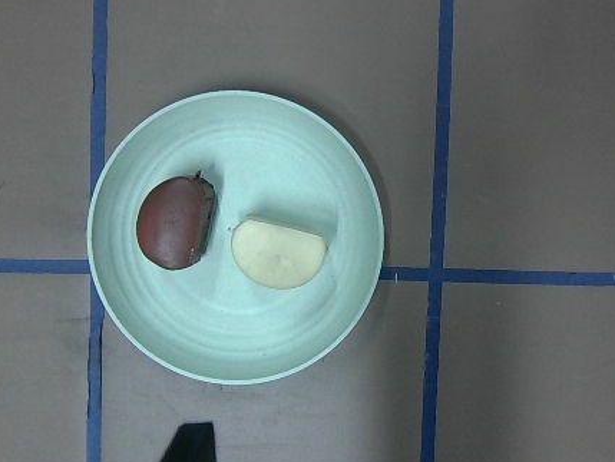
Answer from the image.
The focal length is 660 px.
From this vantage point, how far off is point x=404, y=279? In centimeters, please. 47.8 centimeters.
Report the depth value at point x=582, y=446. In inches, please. 19.1 inches.
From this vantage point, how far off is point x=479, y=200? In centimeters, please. 46.9 centimeters.
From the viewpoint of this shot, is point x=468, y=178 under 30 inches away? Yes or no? Yes.
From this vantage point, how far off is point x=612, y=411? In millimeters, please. 480 millimeters.
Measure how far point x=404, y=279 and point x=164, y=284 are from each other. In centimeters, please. 17.1 centimeters.
